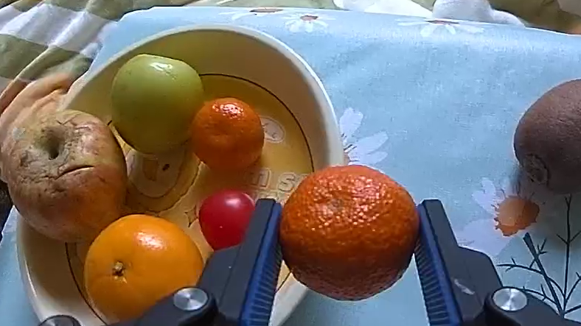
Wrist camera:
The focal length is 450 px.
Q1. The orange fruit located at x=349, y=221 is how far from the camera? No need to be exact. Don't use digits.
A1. one hundred four millimetres

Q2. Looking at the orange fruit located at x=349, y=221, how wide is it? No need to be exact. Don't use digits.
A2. thirty-four millimetres

